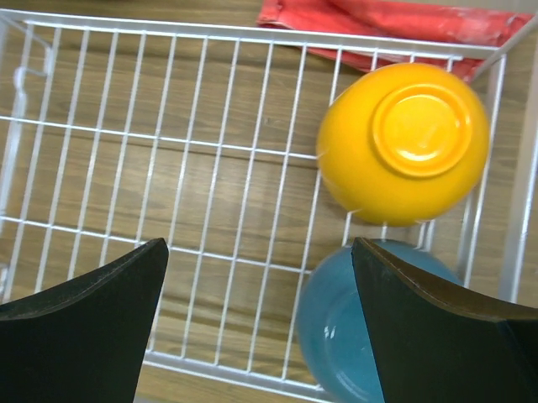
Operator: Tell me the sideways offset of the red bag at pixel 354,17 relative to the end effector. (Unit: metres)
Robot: Measured left/right from the fingertips, the red bag at pixel 354,17 sits 0.07m right.
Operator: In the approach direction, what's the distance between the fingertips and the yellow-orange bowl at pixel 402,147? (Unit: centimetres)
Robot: For the fingertips to be even with the yellow-orange bowl at pixel 402,147, the arm must advance 6cm.
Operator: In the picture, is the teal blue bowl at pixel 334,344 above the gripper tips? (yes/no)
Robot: No.
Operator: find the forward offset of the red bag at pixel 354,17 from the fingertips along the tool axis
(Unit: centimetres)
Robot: To be level with the red bag at pixel 354,17, the gripper must still advance 20cm.
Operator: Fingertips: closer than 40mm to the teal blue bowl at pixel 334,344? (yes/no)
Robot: no
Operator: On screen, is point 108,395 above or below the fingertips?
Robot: Point 108,395 appears below the fingertips in the 2D image.
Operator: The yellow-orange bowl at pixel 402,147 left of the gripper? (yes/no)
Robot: no
